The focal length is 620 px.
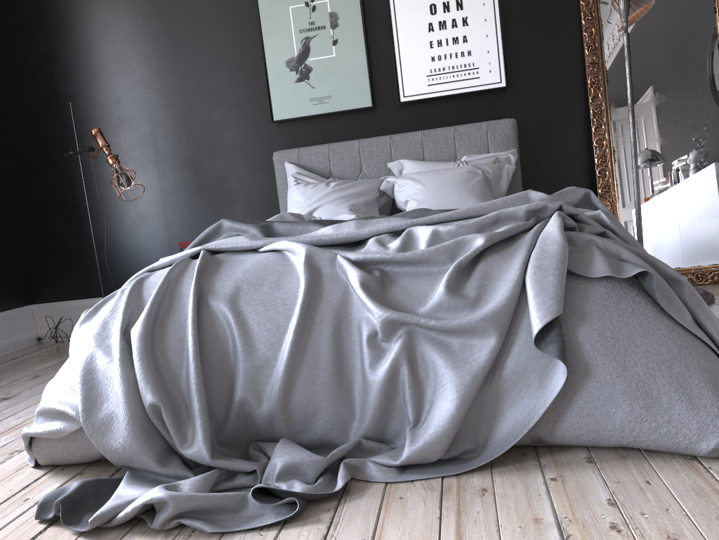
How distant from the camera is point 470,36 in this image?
4434 mm

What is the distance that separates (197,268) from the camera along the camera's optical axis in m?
2.23

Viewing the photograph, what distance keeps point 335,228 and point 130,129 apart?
10.3 feet

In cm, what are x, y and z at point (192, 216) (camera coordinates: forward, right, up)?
(498, -133, 52)

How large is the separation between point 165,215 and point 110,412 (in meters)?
3.27

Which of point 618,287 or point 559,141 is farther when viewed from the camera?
point 559,141

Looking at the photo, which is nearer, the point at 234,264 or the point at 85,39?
the point at 234,264

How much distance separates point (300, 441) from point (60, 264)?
13.2 ft

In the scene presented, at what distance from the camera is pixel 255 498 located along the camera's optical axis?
167 centimetres

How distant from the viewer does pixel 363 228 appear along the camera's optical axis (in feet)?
8.13

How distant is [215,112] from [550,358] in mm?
3784

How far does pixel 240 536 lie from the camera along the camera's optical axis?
1.59 metres

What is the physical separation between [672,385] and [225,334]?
4.50 feet

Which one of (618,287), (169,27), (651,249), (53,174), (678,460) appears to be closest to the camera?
(678,460)

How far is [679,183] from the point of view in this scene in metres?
4.26

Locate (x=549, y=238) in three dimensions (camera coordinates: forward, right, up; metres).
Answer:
(1.97, 0.60, 0.14)

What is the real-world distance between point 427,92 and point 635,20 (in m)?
1.47

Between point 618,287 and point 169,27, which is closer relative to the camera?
point 618,287

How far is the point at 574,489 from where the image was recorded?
163cm

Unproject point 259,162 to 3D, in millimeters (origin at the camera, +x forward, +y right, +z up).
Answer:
(4834, -777, 934)

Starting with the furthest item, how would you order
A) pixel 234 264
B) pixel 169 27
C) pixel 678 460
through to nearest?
pixel 169 27 > pixel 234 264 > pixel 678 460

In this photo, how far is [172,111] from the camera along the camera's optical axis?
489 centimetres

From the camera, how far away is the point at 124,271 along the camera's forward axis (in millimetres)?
5126
